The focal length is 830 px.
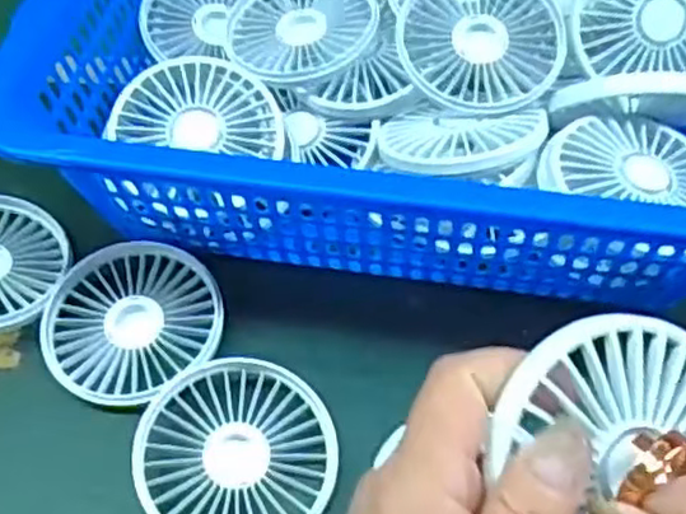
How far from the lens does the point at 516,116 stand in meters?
0.422

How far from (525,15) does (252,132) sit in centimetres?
16.1

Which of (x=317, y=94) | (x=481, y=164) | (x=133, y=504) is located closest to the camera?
(x=133, y=504)

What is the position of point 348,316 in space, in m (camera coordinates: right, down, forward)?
(0.003, 0.031, 0.439)

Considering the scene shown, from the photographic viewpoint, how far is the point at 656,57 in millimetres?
428

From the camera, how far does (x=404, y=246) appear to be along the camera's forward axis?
395 mm

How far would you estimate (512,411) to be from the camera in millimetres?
235

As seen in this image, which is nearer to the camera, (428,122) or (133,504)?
(133,504)

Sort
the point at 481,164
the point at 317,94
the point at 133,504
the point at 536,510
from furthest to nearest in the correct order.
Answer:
the point at 317,94, the point at 481,164, the point at 133,504, the point at 536,510

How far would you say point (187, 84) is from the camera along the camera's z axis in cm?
43.1

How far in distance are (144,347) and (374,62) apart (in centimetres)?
19.6

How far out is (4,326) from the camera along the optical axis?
0.417 metres

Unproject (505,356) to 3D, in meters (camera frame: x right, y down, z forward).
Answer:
(0.048, 0.029, 0.244)

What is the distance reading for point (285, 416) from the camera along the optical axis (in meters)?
0.389

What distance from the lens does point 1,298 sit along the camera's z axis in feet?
1.393

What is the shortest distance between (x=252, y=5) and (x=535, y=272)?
0.231 metres

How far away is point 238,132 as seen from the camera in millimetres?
430

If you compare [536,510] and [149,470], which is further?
[149,470]

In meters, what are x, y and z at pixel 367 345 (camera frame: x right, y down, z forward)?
(0.013, 0.047, 0.439)

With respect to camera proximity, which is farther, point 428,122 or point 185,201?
point 428,122

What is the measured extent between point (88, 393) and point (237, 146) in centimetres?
14.2

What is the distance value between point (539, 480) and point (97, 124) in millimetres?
311

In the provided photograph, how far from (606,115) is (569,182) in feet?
0.193
